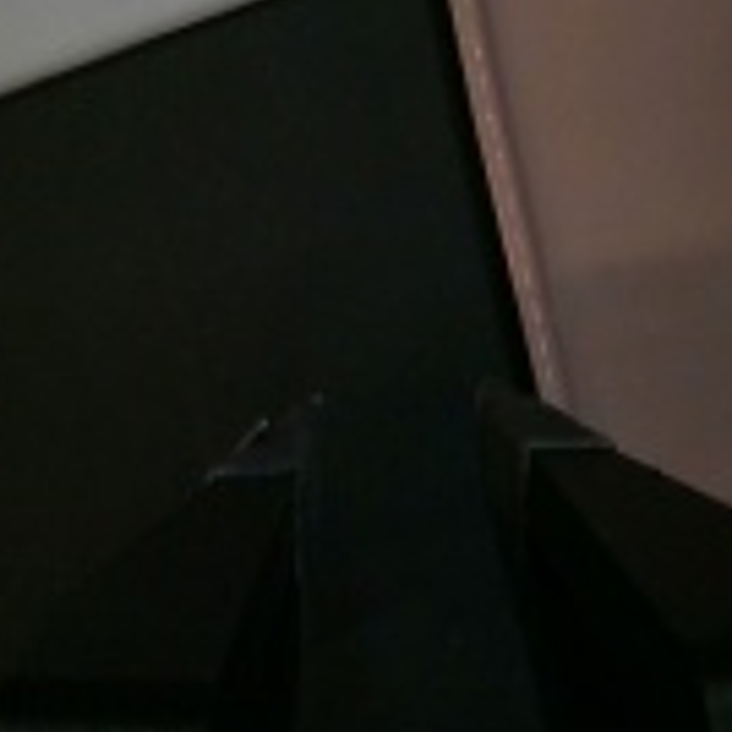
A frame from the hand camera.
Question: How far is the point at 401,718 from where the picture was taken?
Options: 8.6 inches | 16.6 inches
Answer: 8.6 inches

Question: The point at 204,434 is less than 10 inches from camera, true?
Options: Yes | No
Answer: Yes

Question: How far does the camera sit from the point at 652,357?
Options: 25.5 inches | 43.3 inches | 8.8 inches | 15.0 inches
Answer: 8.8 inches

